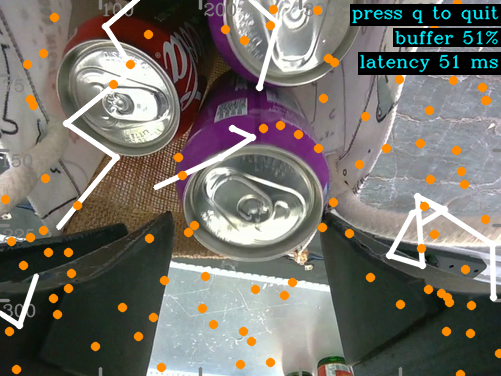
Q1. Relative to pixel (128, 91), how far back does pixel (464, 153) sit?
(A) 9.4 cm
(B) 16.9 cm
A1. B

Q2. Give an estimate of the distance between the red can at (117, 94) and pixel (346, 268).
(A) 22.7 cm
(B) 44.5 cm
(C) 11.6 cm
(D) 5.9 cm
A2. C

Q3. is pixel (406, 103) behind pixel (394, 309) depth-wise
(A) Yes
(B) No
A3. A

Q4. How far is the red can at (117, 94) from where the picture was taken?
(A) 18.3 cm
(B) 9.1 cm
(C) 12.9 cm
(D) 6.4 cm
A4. C

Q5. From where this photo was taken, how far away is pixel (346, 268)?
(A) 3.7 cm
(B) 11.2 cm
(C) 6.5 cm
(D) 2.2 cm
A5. B

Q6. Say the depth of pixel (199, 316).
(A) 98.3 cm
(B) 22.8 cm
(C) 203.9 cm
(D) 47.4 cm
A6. D

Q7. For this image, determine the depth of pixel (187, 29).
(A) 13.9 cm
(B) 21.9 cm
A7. A

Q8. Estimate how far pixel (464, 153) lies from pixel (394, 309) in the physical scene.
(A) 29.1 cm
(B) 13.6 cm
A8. A

